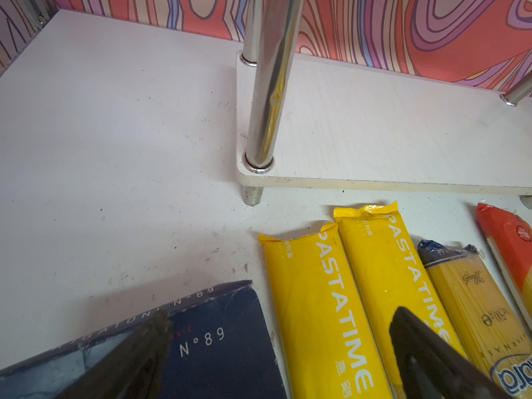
sideways offset the wide blue box at pixel 216,345 vs gripper
Answer in cm. Leave out the unit. Use signs: + is right. -> -3.7
Up or down in my own frame, to aim at the wide blue box at pixel 216,345? -> down
What distance along the pointing axis separates the jaws from the wide blue box at pixel 216,345? Answer in cm. Leave out the unit. -> 2.4
